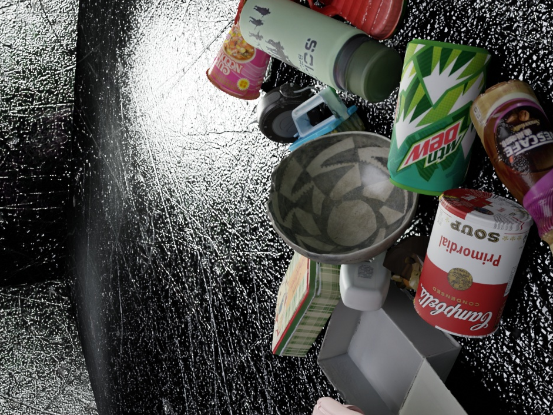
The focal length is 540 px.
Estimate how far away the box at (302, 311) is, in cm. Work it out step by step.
Endpoints: (318, 262), (289, 356)
Actual span ≈ 13.7 cm
Apparent span = sqrt((318 - 289)^2 + (356 - 262)^2) = 98 px
Distance = focal length * actual span / apparent span = 540 * 13.7 / 98 = 75.5 cm
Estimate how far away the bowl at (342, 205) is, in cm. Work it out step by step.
Endpoints: (268, 200), (417, 200)
Actual span ≈ 17.8 cm
Apparent span = 417 - 268 = 149 px
Distance = focal length * actual span / apparent span = 540 * 17.8 / 149 = 64.5 cm
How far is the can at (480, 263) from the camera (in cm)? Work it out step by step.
Endpoints: (493, 193), (447, 333)
Actual span ≈ 14.0 cm
Apparent span = sqrt((493 - 447)^2 + (333 - 193)^2) = 147 px
Distance = focal length * actual span / apparent span = 540 * 14.0 / 147 = 51.4 cm
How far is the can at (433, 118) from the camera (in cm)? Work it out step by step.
Endpoints: (450, 42), (421, 194)
Actual span ≈ 15.5 cm
Apparent span = sqrt((450 - 421)^2 + (194 - 42)^2) = 155 px
Distance = focal length * actual span / apparent span = 540 * 15.5 / 155 = 54.0 cm
